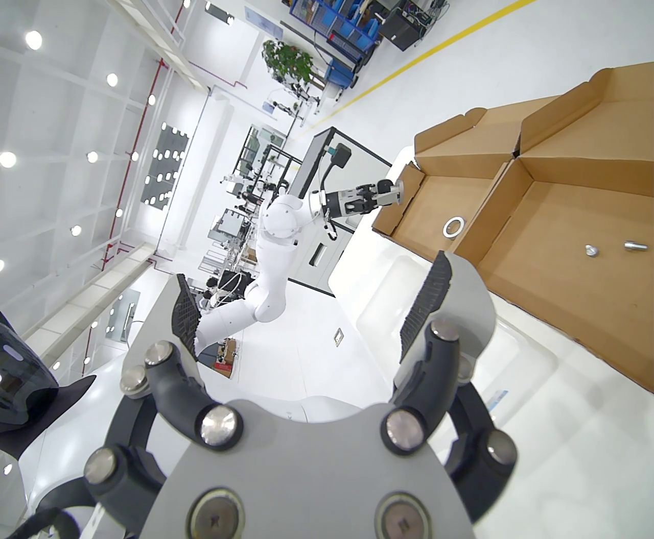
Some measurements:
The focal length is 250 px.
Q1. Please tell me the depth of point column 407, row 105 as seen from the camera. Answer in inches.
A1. 102.7 inches

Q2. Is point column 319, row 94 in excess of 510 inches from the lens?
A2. no

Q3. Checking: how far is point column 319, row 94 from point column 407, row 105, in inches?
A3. 133.5 inches

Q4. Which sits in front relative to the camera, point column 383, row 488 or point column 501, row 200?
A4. point column 383, row 488

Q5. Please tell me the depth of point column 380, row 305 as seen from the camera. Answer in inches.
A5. 21.9 inches

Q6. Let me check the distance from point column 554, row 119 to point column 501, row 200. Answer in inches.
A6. 6.1 inches

